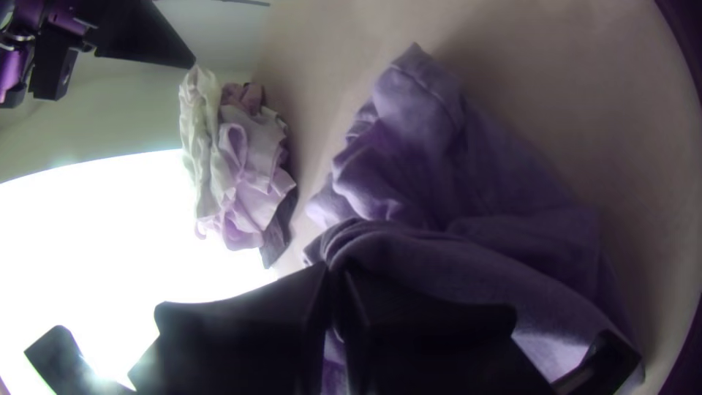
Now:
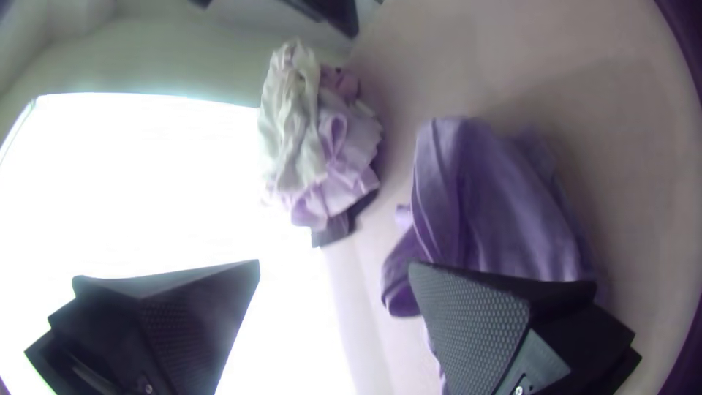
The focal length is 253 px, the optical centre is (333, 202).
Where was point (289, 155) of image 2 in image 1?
[202, 179]
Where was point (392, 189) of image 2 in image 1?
[309, 184]
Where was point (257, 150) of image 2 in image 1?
[187, 185]
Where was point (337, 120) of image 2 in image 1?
[233, 130]
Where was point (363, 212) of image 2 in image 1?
[292, 218]
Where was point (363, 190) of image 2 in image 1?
[279, 193]
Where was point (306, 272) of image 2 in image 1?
hidden
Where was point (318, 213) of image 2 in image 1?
[249, 231]
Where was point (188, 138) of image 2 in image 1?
[132, 192]
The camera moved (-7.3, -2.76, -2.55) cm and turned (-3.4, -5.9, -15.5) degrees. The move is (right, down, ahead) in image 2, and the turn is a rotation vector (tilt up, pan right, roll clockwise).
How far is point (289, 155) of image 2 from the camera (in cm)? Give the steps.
In image 1: (202, 179)
Lens distortion: too large to triangulate
Estimated depth: about 37.6 cm
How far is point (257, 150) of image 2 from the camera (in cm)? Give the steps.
In image 1: (187, 185)
Lens distortion: too large to triangulate
Estimated depth: about 53.0 cm
